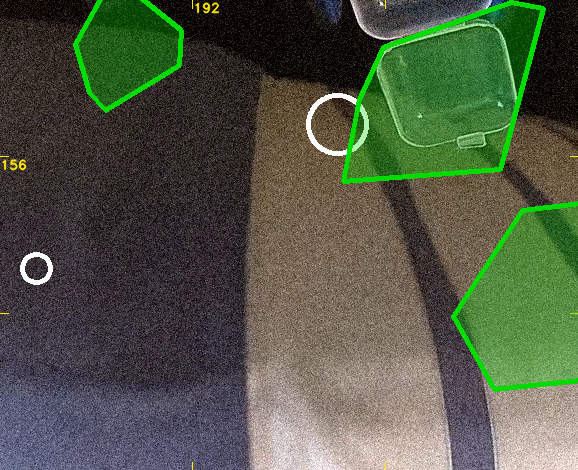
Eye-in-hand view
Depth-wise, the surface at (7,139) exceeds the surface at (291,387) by 4cm.
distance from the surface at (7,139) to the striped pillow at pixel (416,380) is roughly 14cm
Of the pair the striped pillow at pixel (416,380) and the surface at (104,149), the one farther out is the surface at (104,149).
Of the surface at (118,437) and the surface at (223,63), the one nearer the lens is the surface at (118,437).
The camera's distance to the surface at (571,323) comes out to 12cm.
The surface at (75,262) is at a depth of 11cm.
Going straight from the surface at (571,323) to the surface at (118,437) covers 11cm.
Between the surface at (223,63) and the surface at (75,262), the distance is 16cm.
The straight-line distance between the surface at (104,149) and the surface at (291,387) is 9cm.
